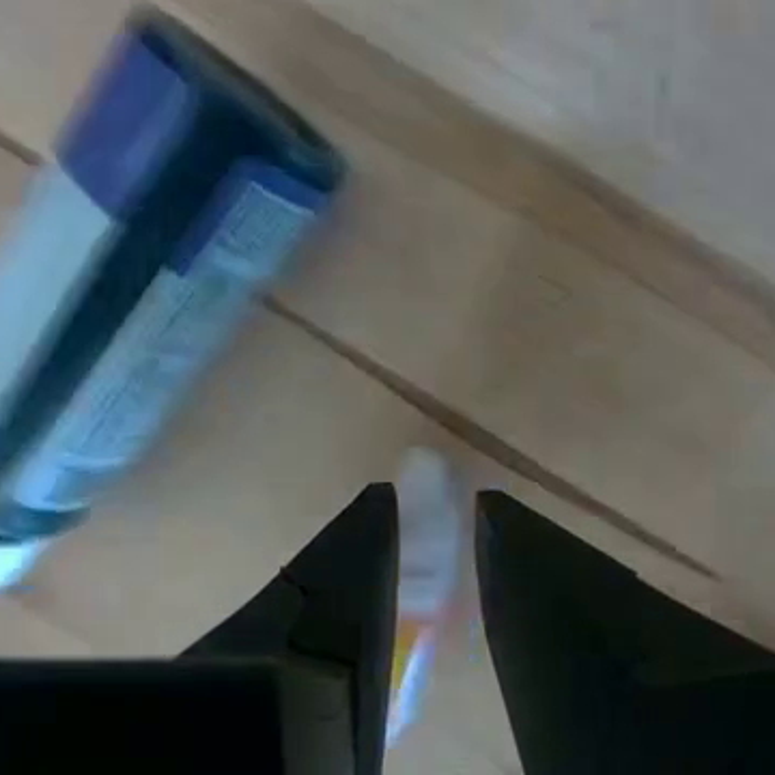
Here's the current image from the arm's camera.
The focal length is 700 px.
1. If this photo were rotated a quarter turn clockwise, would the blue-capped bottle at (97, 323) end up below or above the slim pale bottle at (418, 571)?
Above.
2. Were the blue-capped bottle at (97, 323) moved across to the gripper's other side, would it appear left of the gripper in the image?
No.
